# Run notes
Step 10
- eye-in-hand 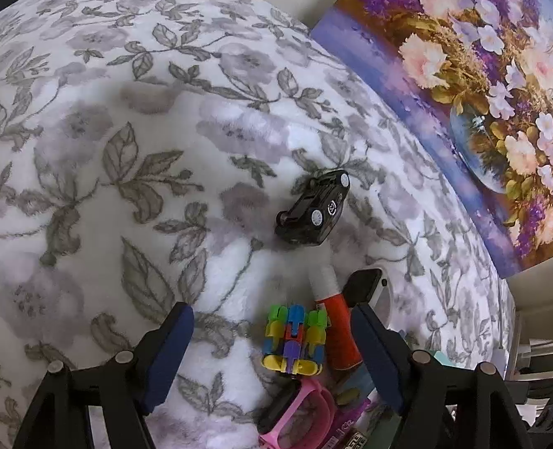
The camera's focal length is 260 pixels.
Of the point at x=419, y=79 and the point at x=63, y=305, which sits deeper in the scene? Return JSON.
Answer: {"answer": "point at x=419, y=79"}
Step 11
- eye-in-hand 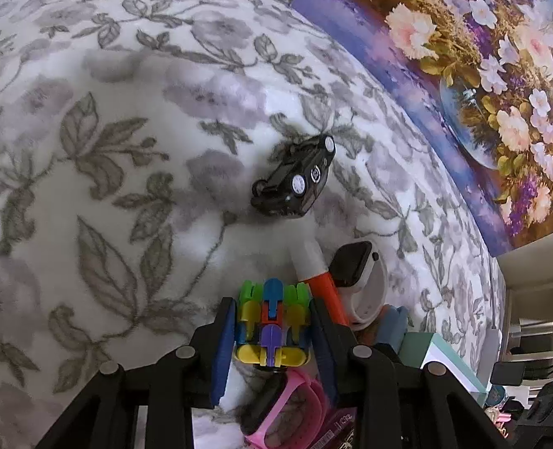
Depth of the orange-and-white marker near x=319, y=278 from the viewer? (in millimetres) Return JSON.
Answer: {"answer_mm": 143}
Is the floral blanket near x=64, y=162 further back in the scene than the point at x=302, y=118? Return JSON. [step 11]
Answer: {"answer": false}
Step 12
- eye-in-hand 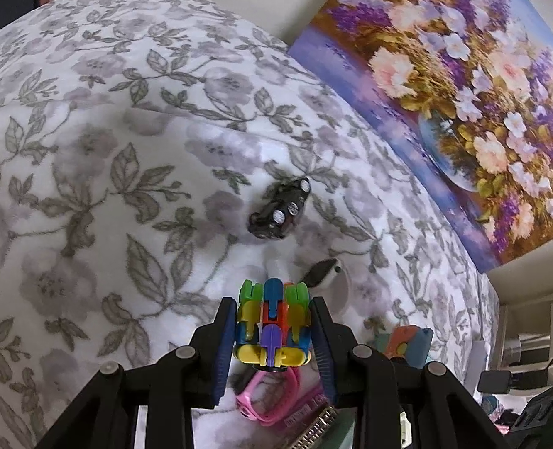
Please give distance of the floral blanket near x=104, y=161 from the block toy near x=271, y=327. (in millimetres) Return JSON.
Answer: {"answer_mm": 197}
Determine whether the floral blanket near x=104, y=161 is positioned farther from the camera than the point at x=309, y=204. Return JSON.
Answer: {"answer": false}
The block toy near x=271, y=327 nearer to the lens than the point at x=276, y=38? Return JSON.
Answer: {"answer": true}
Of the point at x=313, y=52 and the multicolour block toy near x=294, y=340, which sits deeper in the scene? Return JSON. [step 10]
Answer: {"answer": "point at x=313, y=52"}
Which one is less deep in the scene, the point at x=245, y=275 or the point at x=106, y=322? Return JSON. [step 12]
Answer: {"answer": "point at x=106, y=322"}
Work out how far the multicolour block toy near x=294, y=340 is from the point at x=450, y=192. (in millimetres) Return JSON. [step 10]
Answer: {"answer_mm": 357}
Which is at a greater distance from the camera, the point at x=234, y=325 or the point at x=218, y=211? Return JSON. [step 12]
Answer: {"answer": "point at x=218, y=211"}
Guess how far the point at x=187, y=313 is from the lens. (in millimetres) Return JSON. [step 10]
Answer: {"answer_mm": 93}
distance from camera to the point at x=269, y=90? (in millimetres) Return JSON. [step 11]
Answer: {"answer_mm": 173}
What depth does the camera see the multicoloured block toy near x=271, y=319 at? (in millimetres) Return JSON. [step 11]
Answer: {"answer_mm": 111}
